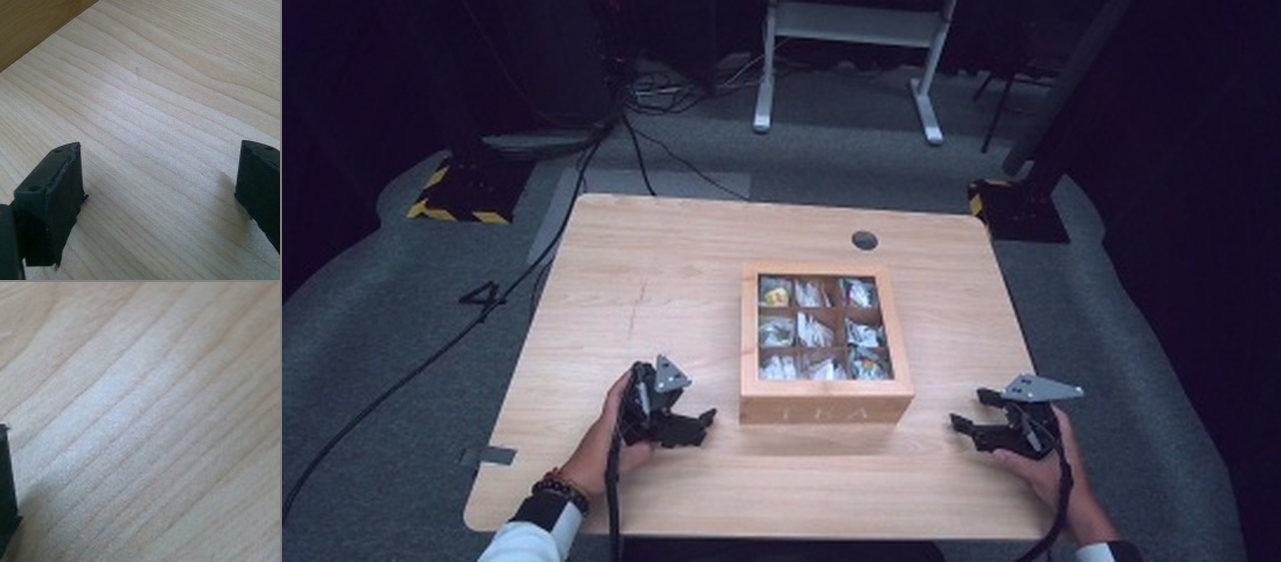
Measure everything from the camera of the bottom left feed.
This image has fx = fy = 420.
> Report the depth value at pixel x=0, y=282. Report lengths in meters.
Close to 0.136 m.
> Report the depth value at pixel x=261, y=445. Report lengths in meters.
Close to 0.105 m.
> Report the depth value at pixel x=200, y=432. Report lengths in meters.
Close to 0.108 m.
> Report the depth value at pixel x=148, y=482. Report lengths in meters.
Close to 0.101 m.
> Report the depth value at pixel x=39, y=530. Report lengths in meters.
Close to 0.097 m.
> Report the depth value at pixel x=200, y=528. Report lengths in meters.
Close to 0.095 m.
